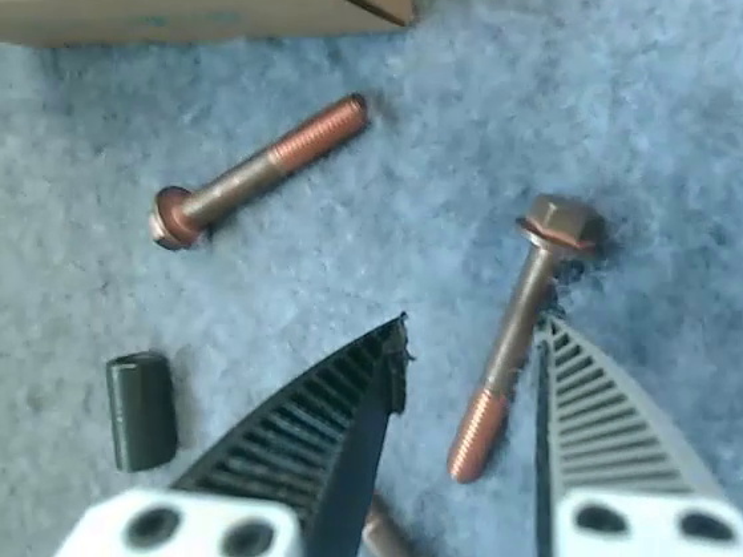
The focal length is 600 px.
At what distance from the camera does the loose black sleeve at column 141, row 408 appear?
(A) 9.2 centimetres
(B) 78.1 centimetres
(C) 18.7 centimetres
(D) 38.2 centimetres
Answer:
C
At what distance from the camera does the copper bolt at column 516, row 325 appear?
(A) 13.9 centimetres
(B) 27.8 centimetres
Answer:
A
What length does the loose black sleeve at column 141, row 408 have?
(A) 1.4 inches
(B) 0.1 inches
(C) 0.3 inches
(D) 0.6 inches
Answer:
A
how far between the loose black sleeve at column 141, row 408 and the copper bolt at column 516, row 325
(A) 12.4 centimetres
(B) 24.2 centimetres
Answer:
A
